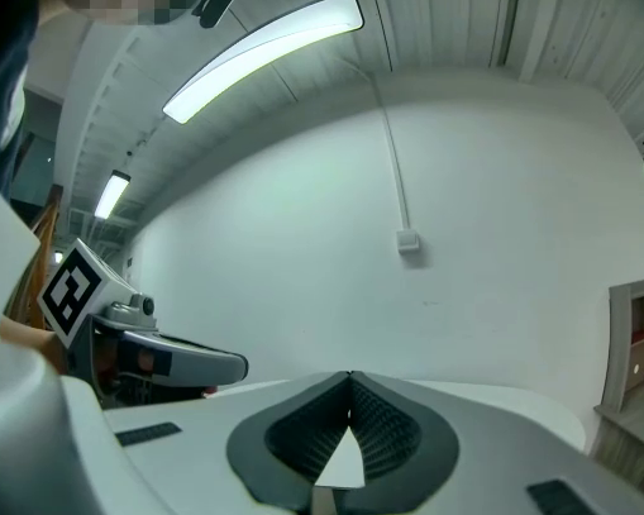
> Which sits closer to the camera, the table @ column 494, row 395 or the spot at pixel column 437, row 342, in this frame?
The table @ column 494, row 395
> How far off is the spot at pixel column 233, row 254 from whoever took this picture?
Roughly 117.6 centimetres
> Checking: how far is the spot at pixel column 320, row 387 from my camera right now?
Roughly 8.1 centimetres
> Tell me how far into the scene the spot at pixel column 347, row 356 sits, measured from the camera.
Roughly 75.7 centimetres
